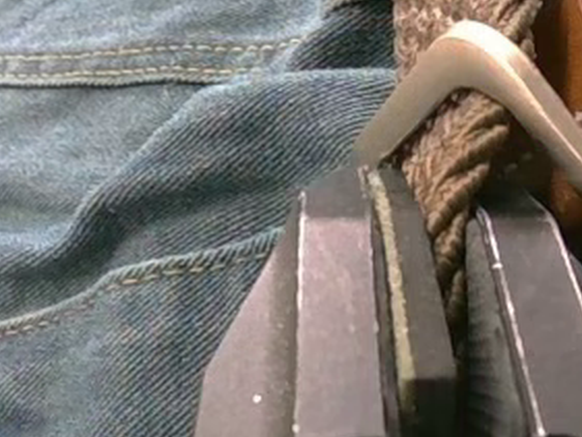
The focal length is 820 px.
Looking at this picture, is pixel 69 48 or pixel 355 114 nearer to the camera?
pixel 355 114

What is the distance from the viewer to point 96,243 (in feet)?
0.59

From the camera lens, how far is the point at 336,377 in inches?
2.43

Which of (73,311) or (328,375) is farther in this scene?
(73,311)

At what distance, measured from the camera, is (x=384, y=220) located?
0.08 m

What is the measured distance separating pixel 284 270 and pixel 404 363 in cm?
1.4

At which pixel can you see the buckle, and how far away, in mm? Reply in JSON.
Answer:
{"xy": [560, 156], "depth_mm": 76}

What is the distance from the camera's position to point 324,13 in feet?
0.58

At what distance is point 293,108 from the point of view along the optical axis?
16.0 centimetres

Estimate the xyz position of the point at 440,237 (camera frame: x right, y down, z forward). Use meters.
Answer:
(0.015, 0.002, 0.078)

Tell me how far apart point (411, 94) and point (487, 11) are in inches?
0.50

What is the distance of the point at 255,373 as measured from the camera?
0.06 m

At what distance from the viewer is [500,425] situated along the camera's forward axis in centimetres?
6.3

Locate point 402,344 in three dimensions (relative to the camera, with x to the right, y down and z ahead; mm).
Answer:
(9, 10, 66)

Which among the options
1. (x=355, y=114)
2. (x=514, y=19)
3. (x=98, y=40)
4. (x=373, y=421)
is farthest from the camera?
(x=98, y=40)

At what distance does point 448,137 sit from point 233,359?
0.03 meters

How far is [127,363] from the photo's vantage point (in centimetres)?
16.1

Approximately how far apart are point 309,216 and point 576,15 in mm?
39
